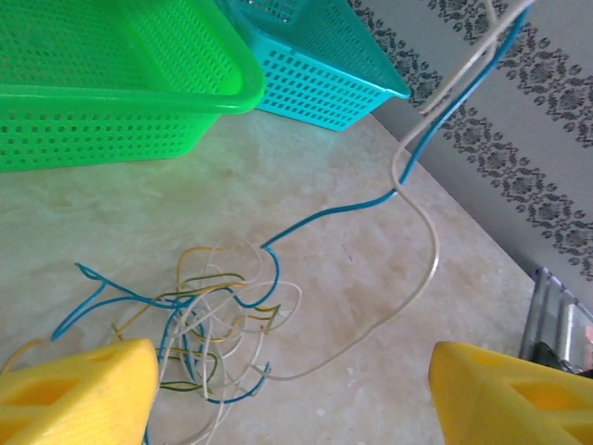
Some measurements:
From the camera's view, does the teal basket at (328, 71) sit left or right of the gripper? right
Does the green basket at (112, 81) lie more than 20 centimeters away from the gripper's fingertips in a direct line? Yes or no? yes
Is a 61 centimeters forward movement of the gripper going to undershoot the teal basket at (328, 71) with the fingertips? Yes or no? no
